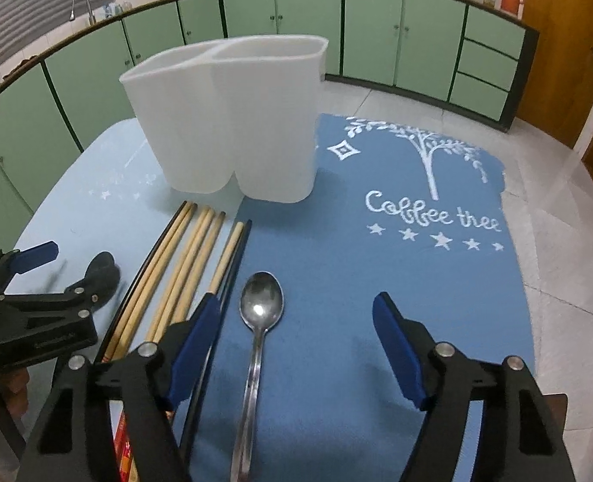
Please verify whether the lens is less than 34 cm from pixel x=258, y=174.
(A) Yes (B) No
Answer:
A
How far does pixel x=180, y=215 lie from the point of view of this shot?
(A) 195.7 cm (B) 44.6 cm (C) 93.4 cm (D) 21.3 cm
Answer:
D
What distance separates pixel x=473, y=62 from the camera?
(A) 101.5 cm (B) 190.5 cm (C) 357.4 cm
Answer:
A
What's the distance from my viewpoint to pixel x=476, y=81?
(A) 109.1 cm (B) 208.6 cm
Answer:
A
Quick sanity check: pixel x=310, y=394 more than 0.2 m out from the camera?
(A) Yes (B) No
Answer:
B
